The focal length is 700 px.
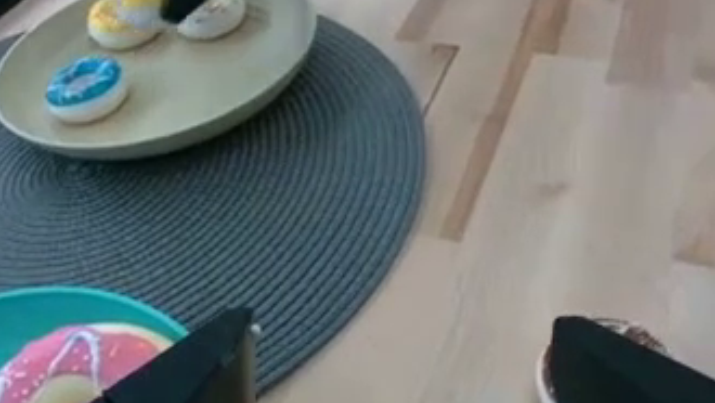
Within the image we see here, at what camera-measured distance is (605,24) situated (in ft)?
1.409

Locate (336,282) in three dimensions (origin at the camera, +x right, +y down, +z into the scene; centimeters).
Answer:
(-0.9, 3.5, 30.5)

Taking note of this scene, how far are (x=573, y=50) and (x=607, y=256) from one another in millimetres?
161

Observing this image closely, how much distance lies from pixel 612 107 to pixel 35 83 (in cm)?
34.2

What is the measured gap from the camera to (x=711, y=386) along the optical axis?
8.1 cm

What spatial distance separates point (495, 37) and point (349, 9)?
105 mm

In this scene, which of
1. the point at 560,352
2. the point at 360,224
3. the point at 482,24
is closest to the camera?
the point at 560,352

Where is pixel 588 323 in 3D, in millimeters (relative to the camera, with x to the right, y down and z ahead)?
(33, 18, 101)

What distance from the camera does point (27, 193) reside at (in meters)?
0.376

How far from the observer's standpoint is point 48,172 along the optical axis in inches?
15.22

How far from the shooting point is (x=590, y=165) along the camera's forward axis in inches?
13.47

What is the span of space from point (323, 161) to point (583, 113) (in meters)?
0.139

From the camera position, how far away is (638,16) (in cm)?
43.3

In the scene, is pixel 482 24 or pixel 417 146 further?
pixel 482 24

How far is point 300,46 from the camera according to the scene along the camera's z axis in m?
0.414

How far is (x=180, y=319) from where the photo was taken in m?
0.300

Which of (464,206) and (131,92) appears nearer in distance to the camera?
(464,206)

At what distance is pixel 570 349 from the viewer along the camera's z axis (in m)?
0.100

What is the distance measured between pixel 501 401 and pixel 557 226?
3.69 inches

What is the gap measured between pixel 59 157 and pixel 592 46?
31.5 centimetres

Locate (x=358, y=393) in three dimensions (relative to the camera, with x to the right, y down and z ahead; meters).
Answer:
(0.000, 0.073, 0.266)

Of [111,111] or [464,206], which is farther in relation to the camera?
[111,111]

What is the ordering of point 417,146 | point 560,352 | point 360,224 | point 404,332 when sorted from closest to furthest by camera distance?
point 560,352, point 404,332, point 360,224, point 417,146
